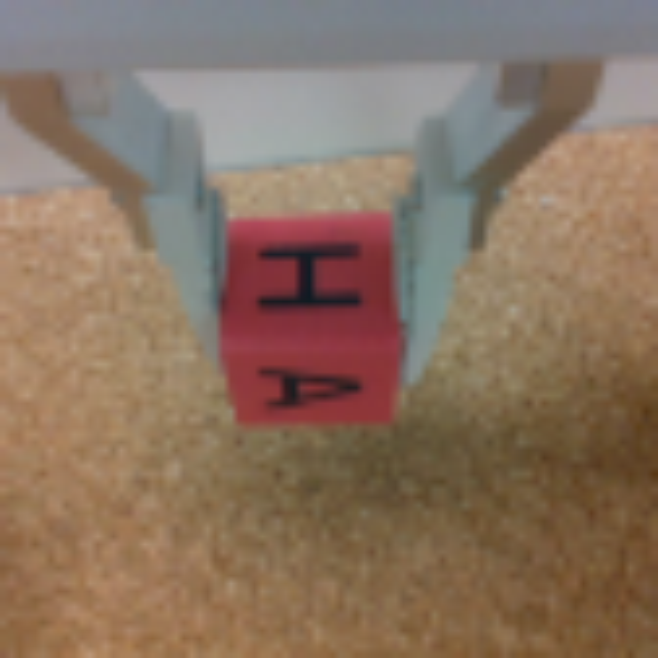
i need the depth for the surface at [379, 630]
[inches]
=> 8.2
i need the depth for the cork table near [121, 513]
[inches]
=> 9.3
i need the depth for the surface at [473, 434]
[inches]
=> 9.4
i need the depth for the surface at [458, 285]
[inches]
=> 10.8
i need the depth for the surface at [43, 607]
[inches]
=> 8.7
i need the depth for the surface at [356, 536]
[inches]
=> 8.8
